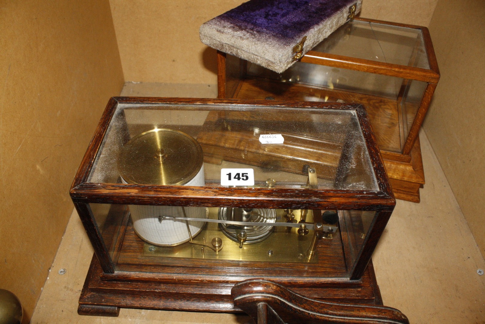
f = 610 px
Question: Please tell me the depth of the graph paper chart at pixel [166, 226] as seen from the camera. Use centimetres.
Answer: The distance from the camera to the graph paper chart at pixel [166, 226] is 65.1 centimetres.

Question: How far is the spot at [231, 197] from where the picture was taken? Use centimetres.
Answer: Seen from the camera, the spot at [231, 197] lies at a depth of 57.1 centimetres.

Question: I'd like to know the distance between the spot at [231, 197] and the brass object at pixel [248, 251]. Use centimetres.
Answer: The brass object at pixel [248, 251] lies at a distance from the spot at [231, 197] of about 12.5 centimetres.

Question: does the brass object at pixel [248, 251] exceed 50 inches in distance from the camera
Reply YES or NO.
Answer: NO

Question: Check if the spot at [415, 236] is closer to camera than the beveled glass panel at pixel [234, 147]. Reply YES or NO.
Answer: NO

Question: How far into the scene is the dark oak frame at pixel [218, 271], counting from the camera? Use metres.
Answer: The distance between the lens and the dark oak frame at pixel [218, 271] is 0.664 metres.

